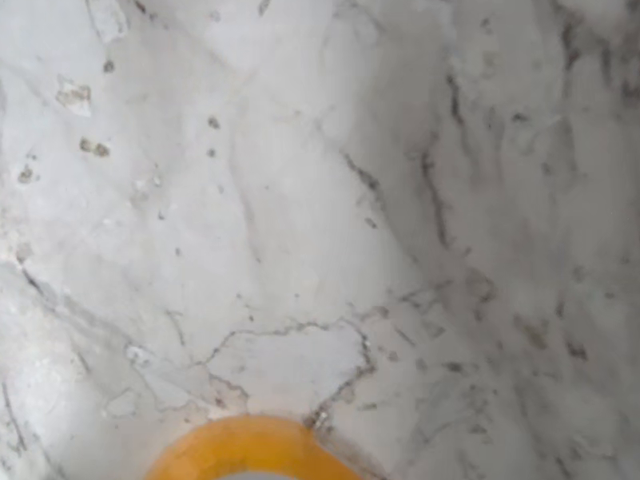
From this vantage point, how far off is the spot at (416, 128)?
111 mm
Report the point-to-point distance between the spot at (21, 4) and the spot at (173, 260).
55 mm
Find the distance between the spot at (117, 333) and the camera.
100 mm
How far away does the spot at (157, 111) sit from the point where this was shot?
101 mm
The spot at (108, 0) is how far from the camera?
98 mm
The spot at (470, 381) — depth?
114 mm
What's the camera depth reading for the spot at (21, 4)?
95 mm
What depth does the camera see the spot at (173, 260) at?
102 mm
